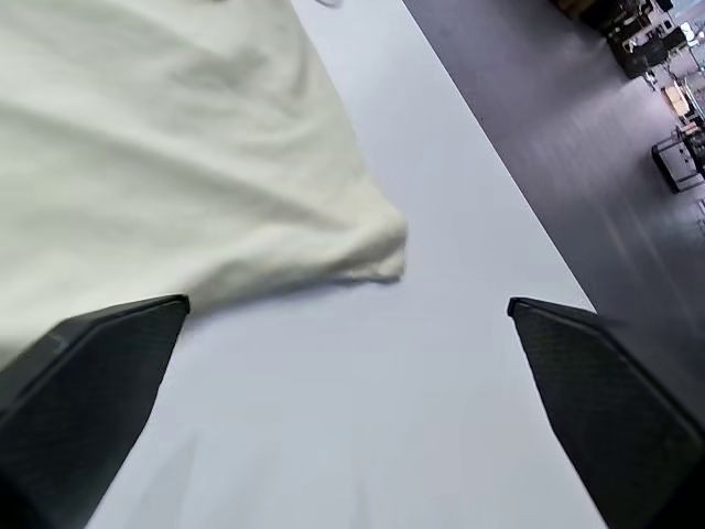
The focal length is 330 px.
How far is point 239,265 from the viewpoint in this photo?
0.188 meters

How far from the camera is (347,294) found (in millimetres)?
225

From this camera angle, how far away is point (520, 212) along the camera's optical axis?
41.7cm

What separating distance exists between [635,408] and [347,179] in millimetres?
236

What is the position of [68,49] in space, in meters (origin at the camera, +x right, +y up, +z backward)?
(-0.149, 0.124, -0.173)

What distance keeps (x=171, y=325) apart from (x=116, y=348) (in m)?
0.022

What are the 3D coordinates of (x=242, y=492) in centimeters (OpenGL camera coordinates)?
(-5.0, -9.6, -15.4)

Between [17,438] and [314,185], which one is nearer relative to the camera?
[17,438]

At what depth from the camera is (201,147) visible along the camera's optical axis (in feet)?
0.652

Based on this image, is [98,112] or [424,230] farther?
[424,230]

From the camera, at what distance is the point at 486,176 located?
39.4 centimetres

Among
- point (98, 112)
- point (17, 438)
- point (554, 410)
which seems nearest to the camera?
point (17, 438)

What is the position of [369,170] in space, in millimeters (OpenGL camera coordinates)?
(15, 95, -280)

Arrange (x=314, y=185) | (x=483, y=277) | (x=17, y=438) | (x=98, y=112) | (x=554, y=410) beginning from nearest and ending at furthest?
1. (x=17, y=438)
2. (x=554, y=410)
3. (x=98, y=112)
4. (x=314, y=185)
5. (x=483, y=277)

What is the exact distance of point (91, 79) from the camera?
17.5 centimetres

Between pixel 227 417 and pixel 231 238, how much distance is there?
95 millimetres

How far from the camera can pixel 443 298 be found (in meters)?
0.282

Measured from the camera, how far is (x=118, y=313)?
0.233ft

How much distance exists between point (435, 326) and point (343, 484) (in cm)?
13.3

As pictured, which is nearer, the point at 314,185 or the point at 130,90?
the point at 130,90

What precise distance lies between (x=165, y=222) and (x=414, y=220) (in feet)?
0.639

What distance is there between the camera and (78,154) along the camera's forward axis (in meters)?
0.160

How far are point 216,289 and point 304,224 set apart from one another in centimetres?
7.5
